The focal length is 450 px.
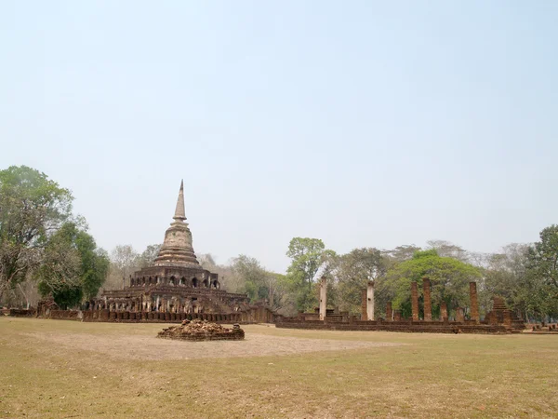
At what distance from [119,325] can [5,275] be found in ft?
53.0

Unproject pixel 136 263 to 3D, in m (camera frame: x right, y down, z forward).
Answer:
(-25.02, 9.53, 79.50)

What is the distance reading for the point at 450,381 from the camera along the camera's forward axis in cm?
868

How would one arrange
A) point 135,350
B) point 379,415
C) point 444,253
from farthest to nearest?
point 444,253 > point 135,350 > point 379,415

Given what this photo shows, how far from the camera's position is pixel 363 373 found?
9586 millimetres

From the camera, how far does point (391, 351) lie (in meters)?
14.7

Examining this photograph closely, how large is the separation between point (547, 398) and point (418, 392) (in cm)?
196

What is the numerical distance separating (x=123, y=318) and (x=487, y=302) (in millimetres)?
43439

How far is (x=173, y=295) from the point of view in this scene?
45344 mm

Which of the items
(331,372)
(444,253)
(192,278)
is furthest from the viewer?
(444,253)

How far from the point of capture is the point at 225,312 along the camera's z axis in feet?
154

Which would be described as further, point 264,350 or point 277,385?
point 264,350

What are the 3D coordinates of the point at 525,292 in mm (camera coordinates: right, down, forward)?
(24987, 8423, 45906)

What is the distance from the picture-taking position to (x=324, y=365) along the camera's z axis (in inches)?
432

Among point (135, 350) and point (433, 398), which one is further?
point (135, 350)

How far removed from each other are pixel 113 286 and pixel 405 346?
218 feet

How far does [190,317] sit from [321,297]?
12860 mm

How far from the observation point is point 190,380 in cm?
870

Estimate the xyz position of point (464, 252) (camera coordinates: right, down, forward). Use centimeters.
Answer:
(2886, 673, 7056)

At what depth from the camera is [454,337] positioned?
23734mm

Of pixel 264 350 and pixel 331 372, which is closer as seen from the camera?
pixel 331 372

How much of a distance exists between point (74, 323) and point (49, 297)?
15203mm

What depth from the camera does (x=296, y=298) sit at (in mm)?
62219
